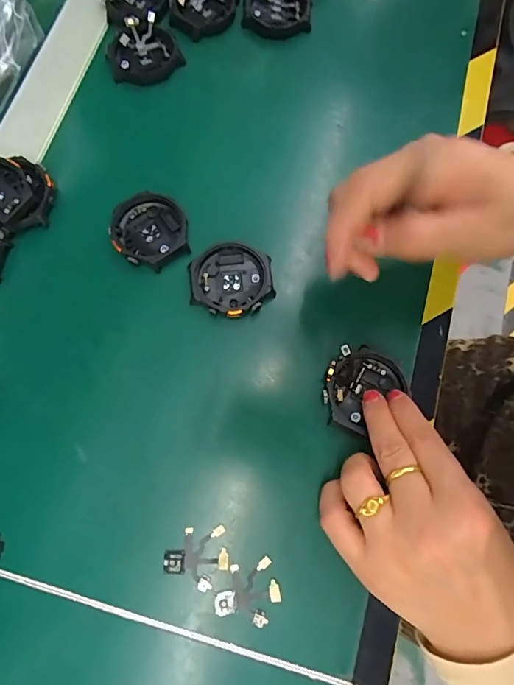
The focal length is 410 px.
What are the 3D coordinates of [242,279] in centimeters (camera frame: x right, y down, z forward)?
(-0.9, -4.1, 27.1)

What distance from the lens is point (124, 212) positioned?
0.909 ft

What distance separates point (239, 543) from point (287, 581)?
0.107 feet

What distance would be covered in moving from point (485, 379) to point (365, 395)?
0.24 meters

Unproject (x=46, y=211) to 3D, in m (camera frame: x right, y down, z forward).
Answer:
(-0.141, -0.088, 0.277)

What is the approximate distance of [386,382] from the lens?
254 millimetres

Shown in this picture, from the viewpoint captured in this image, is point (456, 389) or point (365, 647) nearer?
point (365, 647)

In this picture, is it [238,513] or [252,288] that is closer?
[238,513]

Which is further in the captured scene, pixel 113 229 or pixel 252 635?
pixel 113 229

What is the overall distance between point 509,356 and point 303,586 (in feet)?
1.10

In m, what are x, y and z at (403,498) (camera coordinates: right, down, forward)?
(0.069, 0.073, 0.195)

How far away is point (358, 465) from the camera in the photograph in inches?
8.28

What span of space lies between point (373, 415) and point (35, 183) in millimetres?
266

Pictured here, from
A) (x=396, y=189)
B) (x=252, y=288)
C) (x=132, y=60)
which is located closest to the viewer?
(x=396, y=189)

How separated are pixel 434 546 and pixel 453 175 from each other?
0.16 meters

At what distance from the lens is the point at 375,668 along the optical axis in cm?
21.6

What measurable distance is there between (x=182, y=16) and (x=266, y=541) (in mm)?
385

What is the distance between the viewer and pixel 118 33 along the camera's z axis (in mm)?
315

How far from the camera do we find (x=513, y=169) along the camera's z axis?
0.19 meters

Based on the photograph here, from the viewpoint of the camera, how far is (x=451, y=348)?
0.47 metres

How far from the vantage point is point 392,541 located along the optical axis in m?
0.19

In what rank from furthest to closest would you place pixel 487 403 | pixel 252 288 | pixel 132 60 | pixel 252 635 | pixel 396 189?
pixel 487 403 → pixel 132 60 → pixel 252 288 → pixel 252 635 → pixel 396 189

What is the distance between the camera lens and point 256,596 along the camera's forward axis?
0.22 m
